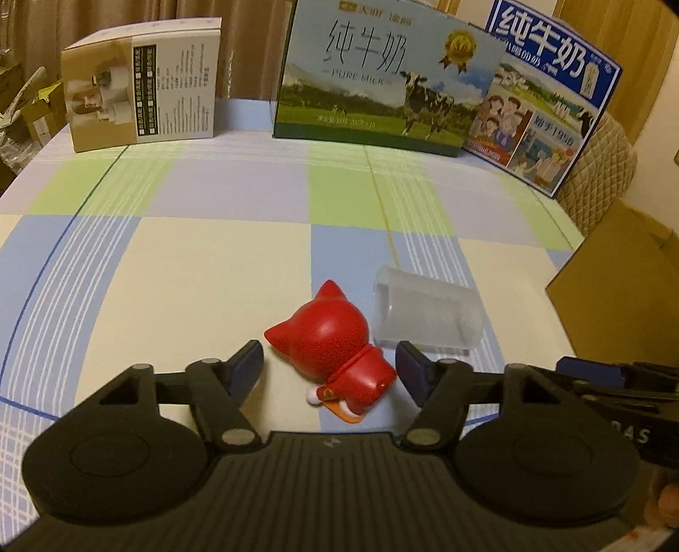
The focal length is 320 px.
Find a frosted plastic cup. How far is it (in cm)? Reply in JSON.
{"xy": [425, 311], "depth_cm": 19.2}
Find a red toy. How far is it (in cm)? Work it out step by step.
Position in the image: (324, 340)
Endpoints: (297, 310), (373, 404)
Apparent span = √((373 - 297)² + (404 - 310)²) = 121 px
True span ≈ 6.2 cm
Depth = focal length · true span / apparent span = 320 · 6.2 / 121 = 16.4 cm
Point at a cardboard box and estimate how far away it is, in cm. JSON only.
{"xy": [138, 83], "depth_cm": 24.0}
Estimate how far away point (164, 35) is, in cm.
21.4
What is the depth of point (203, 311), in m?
0.19
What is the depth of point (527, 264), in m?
0.30
